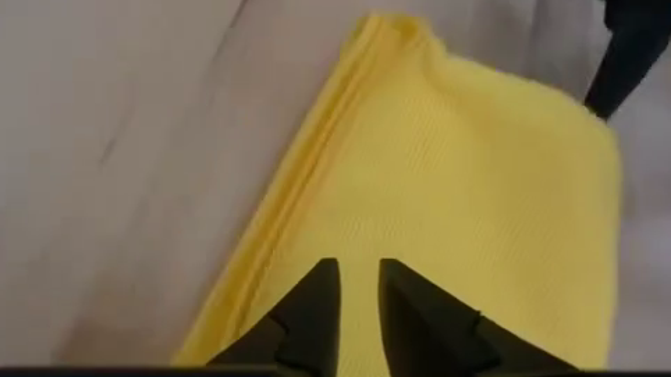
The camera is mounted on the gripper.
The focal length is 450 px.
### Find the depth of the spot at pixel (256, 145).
131 mm

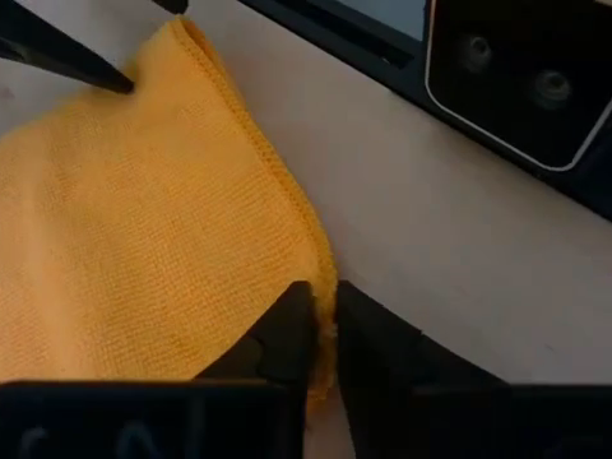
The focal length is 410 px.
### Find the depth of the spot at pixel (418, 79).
117 mm

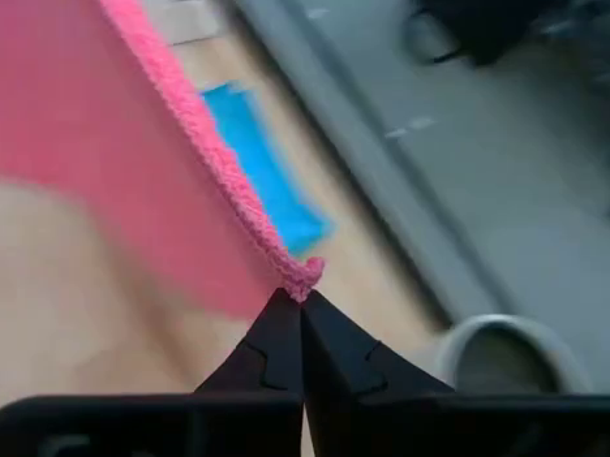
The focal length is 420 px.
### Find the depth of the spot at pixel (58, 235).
360 mm

